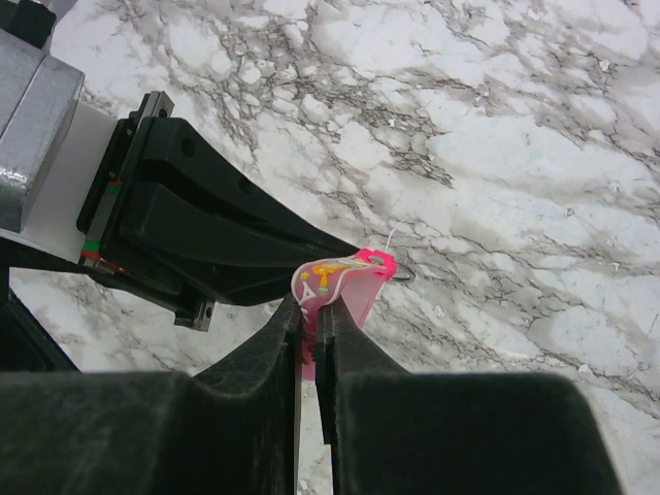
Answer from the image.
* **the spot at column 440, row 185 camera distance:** 38.5 centimeters.
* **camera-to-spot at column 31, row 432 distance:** 3.1 centimeters.
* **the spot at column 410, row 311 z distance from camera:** 36.4 centimeters.
